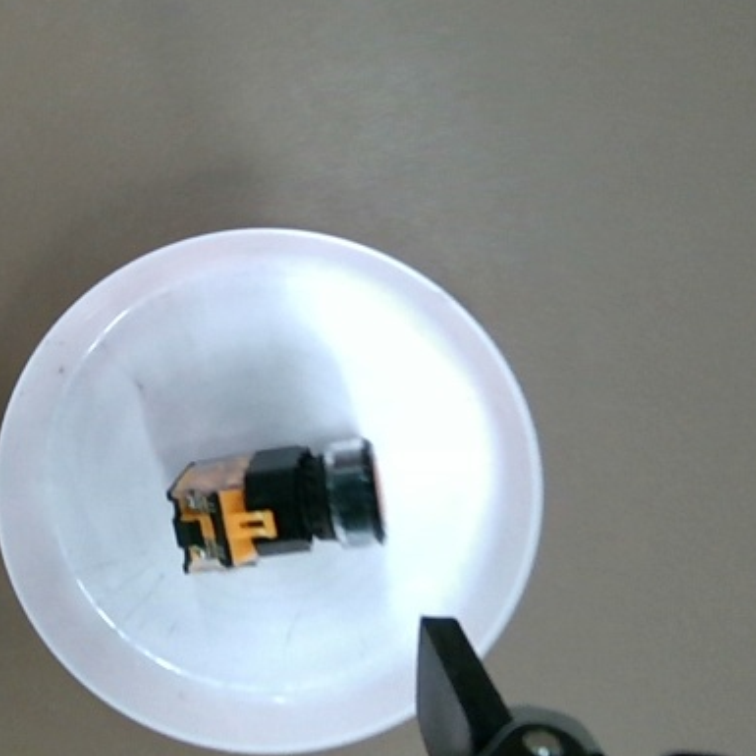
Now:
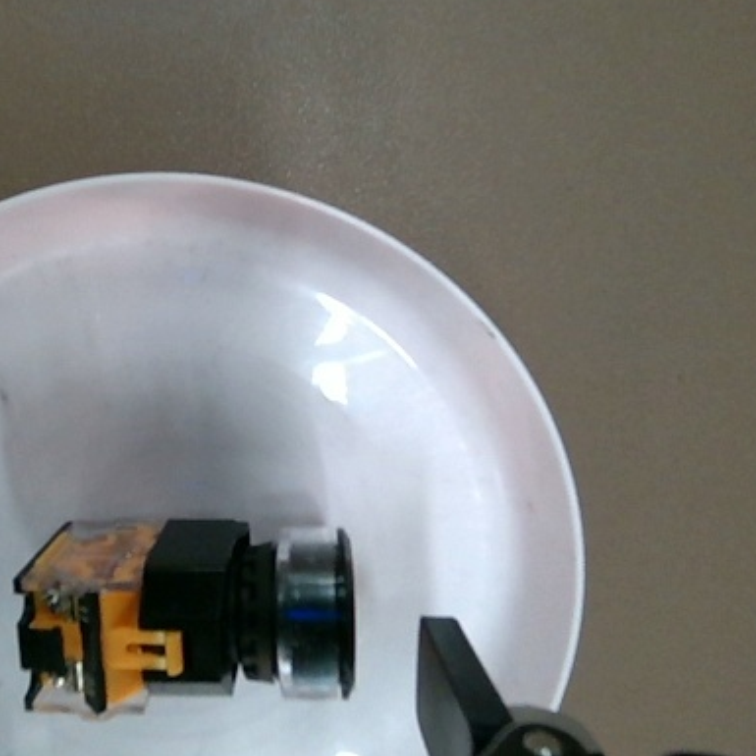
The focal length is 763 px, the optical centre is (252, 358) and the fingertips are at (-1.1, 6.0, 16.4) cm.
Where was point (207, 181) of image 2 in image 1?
[247, 232]
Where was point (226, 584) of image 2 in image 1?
[295, 479]
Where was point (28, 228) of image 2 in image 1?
[141, 279]
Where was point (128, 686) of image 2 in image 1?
[245, 549]
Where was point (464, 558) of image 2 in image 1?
[455, 449]
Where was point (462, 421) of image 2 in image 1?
[442, 360]
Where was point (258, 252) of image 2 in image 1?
[287, 269]
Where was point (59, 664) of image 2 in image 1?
[201, 542]
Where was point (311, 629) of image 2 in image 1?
[352, 501]
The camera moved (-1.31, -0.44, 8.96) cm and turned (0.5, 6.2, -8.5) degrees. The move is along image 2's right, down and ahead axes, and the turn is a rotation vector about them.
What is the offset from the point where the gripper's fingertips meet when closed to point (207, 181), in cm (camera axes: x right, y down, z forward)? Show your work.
Match in image 1: (247, 232)
Lens distortion: small
With the camera's turn undone = (247, 232) rotated by (-0.5, -6.2, 8.5) degrees = (183, 233)
Disparity in y = 233 − 181 = 52 px
Pixels from centre = 233 − 358 = -125 px
Depth = (focal length × move down − pixels from centre × move ahead) / disparity = (763 × (-0.44) − (-125) × 8.96) / 52 = (-335.72 − (-1120)) / 52 = 784.28 / 52 = 15.1 cm
Right of the camera = (x − centre x) × depth / focal length = (207 − 252) × 15.1 / 763 = -0.9 cm
Down from the camera = (y − centre y) × depth / focal length = (181 − 358) × 15.1 / 763 = -3.5 cm
Offset = (right, down, depth) − fingertips = (-0.9, -3.5, 15.1) − (-1.1, 6.0, 16.4) = (0.2, -9.5, -1.3) cm
If I closed now, would that point be between the fingertips? no
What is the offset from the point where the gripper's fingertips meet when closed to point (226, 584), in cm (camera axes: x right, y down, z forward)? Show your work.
Match in image 1: (295, 479)
Lens distortion: small
With the camera's turn undone = (295, 479) rotated by (-0.5, -6.2, 8.5) degrees = (194, 485)
Disparity in y = 485 − 584 = -99 px
Pixels from centre = 485 − 358 = 127 px
Depth = (focal length × move down − pixels from centre × move ahead) / disparity = (763 × (-0.44) − 127 × 8.96) / (-99) = (-335.72 − 1137.92) / (-99) = -1473.64 / (-99) = 14.9 cm
Right of the camera = (x − centre x) × depth / focal length = (226 − 252) × 14.9 / 763 = -0.5 cm
Down from the camera = (y − centre y) × depth / focal length = (584 − 358) × 14.9 / 763 = 4.4 cm
Offset = (right, down, depth) − fingertips = (-0.5, 4.4, 14.9) − (-1.1, 6.0, 16.4) = (0.6, -1.6, -1.5) cm
If I closed now, would that point be between the fingertips? maybe
